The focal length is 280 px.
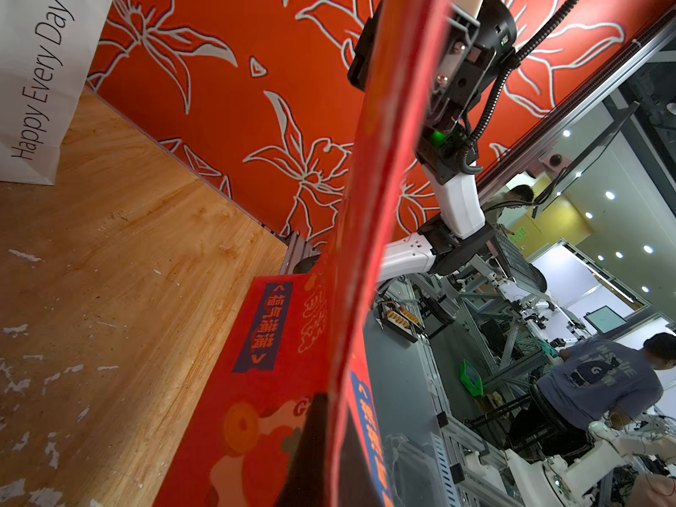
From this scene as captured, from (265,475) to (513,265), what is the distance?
2.369 feet

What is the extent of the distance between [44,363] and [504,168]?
858 mm

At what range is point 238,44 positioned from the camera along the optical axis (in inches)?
23.84

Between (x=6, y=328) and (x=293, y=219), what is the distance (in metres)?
0.591

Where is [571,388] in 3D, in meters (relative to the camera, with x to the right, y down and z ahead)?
(1.689, 0.919, 2.146)

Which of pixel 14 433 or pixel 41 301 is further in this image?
pixel 41 301

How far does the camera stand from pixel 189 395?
0.352m

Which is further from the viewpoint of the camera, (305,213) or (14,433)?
(305,213)

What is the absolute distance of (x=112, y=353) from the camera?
1.051ft

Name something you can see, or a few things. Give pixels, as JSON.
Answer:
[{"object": "red paper", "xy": [270, 352]}]

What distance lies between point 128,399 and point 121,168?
1.292 ft

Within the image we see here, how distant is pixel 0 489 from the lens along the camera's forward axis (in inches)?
8.47

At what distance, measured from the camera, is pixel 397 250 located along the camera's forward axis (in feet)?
1.777

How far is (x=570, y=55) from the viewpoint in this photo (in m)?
0.598

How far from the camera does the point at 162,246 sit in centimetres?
46.1

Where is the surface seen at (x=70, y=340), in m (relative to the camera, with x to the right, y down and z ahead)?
(-0.290, 0.088, 0.301)

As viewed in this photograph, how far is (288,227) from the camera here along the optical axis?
0.818m

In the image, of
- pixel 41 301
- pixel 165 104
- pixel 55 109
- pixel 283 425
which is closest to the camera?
pixel 283 425
